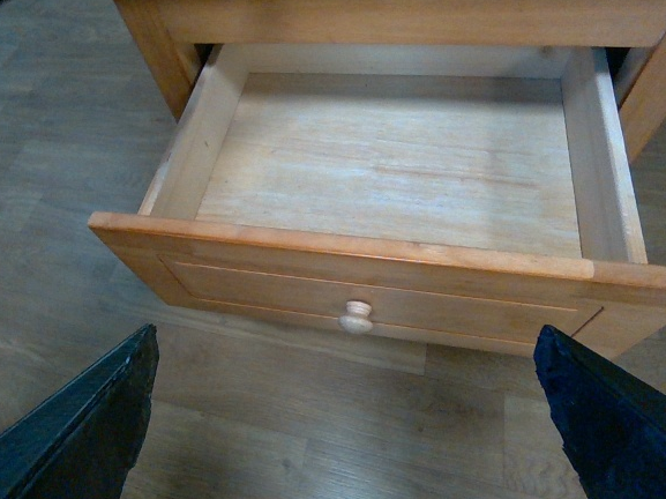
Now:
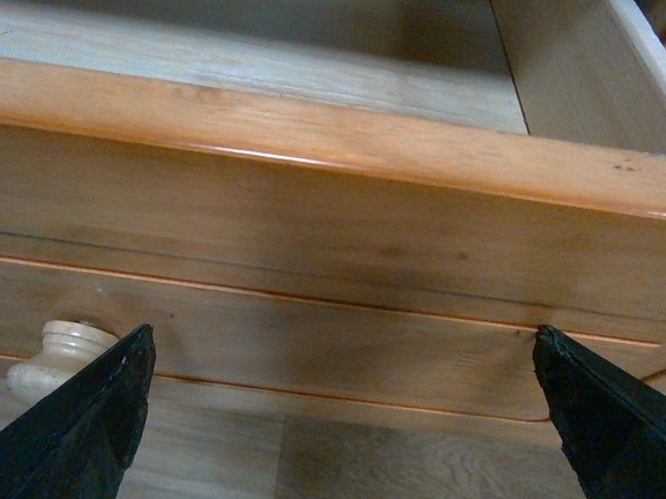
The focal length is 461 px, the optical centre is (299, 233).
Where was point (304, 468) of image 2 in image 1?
[445, 353]
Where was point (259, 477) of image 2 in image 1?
[415, 358]
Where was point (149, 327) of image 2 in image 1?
on the gripper
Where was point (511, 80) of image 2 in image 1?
[567, 103]
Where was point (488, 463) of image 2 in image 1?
hidden
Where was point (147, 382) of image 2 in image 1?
on the gripper
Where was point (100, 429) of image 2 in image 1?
on the gripper
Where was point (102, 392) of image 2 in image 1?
on the gripper
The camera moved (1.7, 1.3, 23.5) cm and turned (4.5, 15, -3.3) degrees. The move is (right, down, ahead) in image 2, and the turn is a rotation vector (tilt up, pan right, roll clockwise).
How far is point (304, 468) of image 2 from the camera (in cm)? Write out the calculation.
In image 1: (445, 353)
Lens distortion: small
With the camera's turn undone = (445, 353) rotated by (-4.5, -15, 3.3) degrees = (314, 391)
Parallax in y = 391 − 468 = -77 px
Pixels from centre = 391 − 233 = 158 px
Depth = (focal length × move down − pixels from centre × move ahead) ÷ parallax = (461 × 1.3 − 158 × 23.5) ÷ (-77) = (599.3 − 3713) ÷ (-77) = -3113.7 ÷ (-77) = 40.4 cm
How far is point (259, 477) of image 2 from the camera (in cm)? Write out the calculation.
In image 1: (415, 358)
Lens distortion: small
With the camera's turn undone = (415, 358) rotated by (-4.5, -15, 3.3) degrees = (285, 397)
Parallax in y = 397 − 477 = -80 px
Pixels from centre = 397 − 233 = 164 px
Depth = (focal length × move down − pixels from centre × move ahead) ÷ parallax = (461 × 1.3 − 164 × 23.5) ÷ (-80) = (599.3 − 3854) ÷ (-80) = -3254.7 ÷ (-80) = 40.7 cm
